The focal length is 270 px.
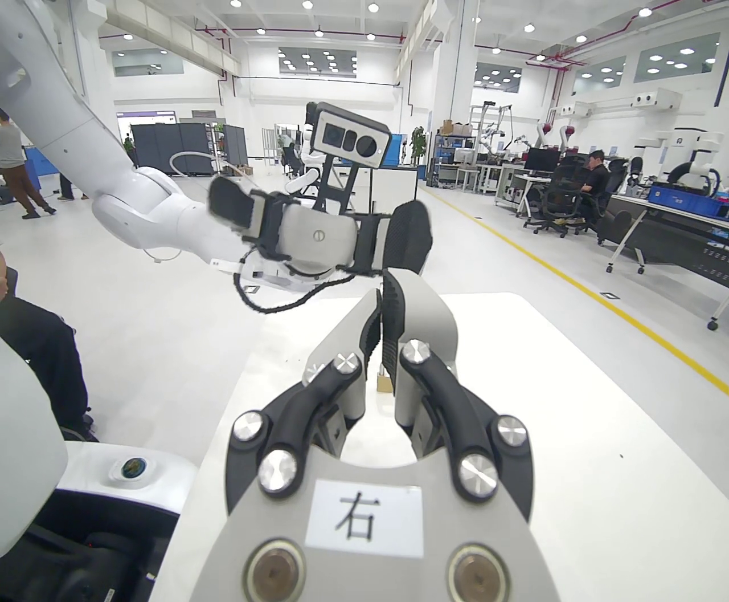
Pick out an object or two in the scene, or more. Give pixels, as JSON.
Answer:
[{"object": "small brass lock", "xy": [384, 380]}]

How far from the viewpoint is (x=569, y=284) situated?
2477mm

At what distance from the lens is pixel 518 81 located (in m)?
6.049

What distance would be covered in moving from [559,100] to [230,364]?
8.588m

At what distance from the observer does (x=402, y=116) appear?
6401 mm

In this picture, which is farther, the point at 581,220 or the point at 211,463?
the point at 581,220

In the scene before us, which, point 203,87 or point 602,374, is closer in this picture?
point 602,374

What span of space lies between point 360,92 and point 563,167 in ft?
15.442

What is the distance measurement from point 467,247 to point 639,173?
2.303 m

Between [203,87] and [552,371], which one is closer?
[552,371]

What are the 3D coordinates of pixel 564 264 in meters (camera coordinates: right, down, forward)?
(2.135, -0.232, 2.915)

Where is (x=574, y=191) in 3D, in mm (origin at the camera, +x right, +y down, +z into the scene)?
(2994, -1379, 3862)

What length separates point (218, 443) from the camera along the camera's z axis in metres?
0.325

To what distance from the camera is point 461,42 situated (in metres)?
4.504

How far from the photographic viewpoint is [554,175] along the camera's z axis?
3.982m

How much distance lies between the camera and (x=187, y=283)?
8.103ft

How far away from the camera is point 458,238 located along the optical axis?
3.788 m

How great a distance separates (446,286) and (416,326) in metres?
2.506
